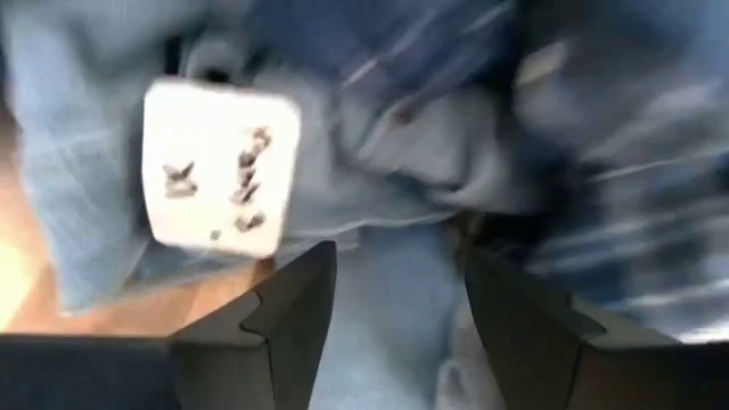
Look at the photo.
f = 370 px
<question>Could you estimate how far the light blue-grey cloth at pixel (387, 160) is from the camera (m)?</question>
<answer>0.115 m</answer>
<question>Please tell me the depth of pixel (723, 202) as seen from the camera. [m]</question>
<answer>0.091 m</answer>
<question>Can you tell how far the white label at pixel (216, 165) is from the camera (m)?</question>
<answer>0.094 m</answer>
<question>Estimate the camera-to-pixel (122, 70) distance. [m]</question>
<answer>0.085 m</answer>
